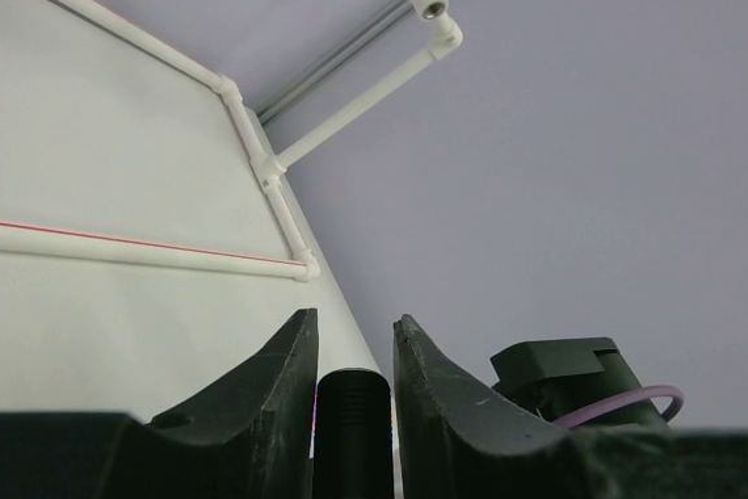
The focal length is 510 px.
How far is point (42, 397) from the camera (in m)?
0.368
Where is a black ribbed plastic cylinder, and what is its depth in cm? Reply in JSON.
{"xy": [353, 457], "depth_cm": 12.2}
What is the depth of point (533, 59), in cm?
86.4
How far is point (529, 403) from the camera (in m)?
0.319
